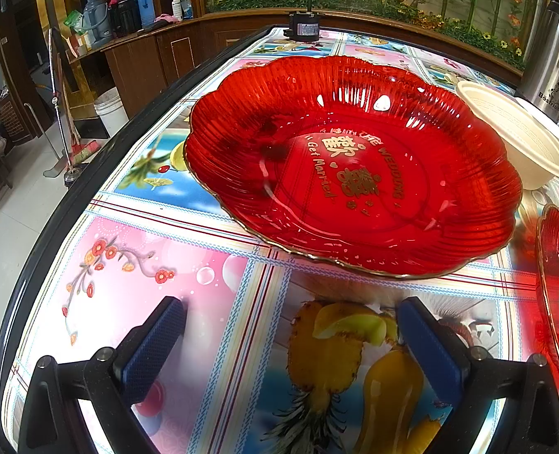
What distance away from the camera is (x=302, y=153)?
0.573 feet

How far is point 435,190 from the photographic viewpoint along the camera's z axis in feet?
0.487

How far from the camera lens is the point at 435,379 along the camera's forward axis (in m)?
0.064

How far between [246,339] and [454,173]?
0.172 meters

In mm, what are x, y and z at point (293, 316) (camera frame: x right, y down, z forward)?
(6, 42, 114)

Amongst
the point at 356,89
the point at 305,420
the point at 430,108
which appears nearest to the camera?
the point at 305,420

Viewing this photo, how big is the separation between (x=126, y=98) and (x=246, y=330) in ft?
5.614

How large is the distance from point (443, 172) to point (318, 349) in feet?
0.481

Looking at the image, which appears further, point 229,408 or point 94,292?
point 94,292

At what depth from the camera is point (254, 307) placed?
11.7cm

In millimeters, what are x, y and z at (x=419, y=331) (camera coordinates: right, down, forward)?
(54, 41, 82)

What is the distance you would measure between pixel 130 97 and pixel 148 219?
1.596m

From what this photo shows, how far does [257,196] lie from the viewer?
14.7 cm

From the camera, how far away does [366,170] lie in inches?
6.43

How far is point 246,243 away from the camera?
138mm

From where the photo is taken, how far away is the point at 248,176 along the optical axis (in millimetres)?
155

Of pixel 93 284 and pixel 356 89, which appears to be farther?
pixel 356 89

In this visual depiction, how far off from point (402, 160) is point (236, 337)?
15.9 cm

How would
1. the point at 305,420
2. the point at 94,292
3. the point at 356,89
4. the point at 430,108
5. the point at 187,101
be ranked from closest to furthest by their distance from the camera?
the point at 305,420
the point at 94,292
the point at 430,108
the point at 356,89
the point at 187,101

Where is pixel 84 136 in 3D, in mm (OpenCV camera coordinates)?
(-1703, -772, 1609)

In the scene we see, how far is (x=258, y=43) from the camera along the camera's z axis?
0.375m

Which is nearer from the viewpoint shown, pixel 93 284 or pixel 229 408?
pixel 229 408

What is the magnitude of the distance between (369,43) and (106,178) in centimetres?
51.1
